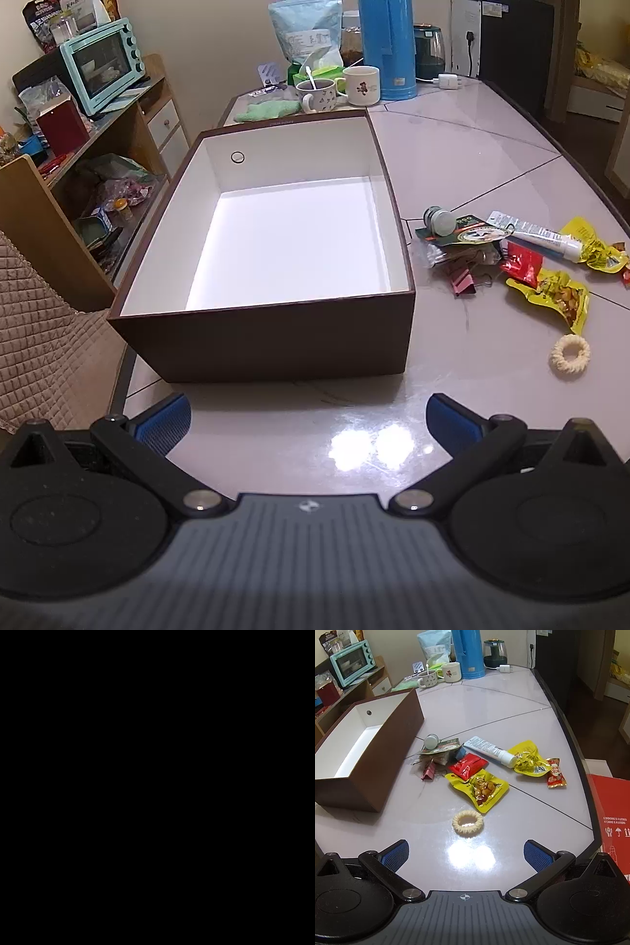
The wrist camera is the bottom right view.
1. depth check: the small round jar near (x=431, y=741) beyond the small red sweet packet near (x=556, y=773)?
Yes.
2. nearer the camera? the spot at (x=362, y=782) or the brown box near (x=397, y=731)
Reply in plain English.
Looking at the spot at (x=362, y=782) and the brown box near (x=397, y=731), the camera sits closer to the spot at (x=362, y=782).
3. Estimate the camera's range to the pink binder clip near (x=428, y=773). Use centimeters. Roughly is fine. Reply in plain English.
The pink binder clip near (x=428, y=773) is at a depth of 37 centimeters.
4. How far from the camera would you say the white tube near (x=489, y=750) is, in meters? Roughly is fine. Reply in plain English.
The white tube near (x=489, y=750) appears at a camera distance of 0.39 meters.
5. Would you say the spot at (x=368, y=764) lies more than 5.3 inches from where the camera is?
Yes.
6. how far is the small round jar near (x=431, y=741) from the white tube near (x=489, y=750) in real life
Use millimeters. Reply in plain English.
A straight line from the white tube near (x=489, y=750) to the small round jar near (x=431, y=741) would be 136 millimeters long.
